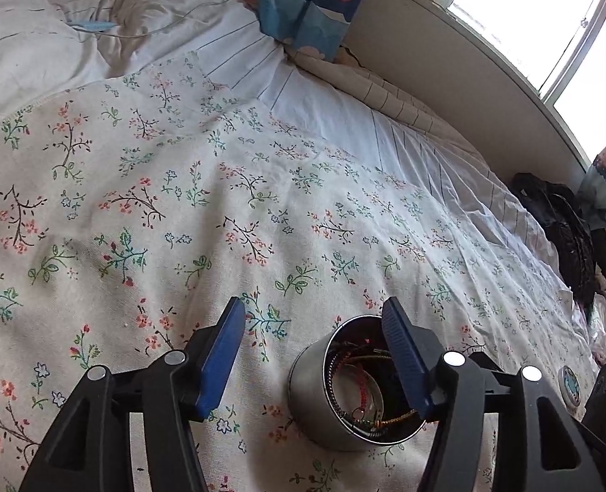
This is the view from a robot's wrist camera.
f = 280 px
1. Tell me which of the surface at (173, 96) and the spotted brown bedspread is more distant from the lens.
I can't tell, because I don't see any spotted brown bedspread.
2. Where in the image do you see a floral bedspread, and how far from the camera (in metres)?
(176, 208), 0.234 meters
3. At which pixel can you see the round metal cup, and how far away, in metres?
(309, 396), 0.161 meters
